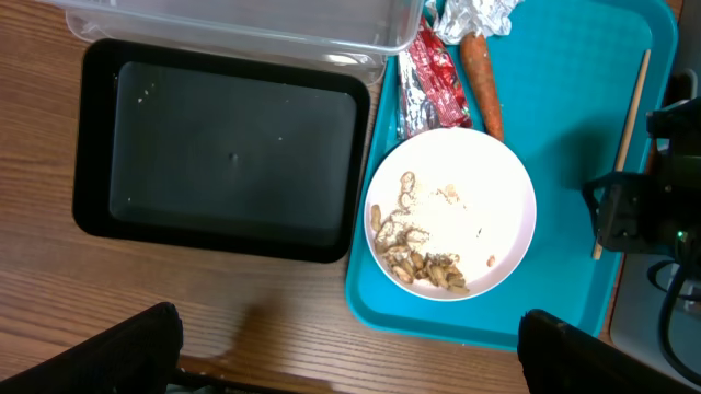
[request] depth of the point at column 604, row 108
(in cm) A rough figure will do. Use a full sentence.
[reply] The point at column 604, row 108 is at a depth of 40 cm.
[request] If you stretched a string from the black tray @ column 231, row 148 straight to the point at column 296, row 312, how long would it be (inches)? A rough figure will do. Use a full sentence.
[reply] The distance separating the black tray @ column 231, row 148 and the point at column 296, row 312 is roughly 8 in.
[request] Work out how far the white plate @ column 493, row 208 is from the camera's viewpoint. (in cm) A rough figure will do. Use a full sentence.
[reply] The estimated depth of the white plate @ column 493, row 208 from the camera is 39 cm.
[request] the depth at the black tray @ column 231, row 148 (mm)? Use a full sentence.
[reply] The camera sees the black tray @ column 231, row 148 at a depth of 377 mm.
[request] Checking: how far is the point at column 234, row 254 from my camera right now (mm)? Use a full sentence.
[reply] The camera is separated from the point at column 234, row 254 by 388 mm.
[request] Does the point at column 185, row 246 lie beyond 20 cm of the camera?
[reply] Yes
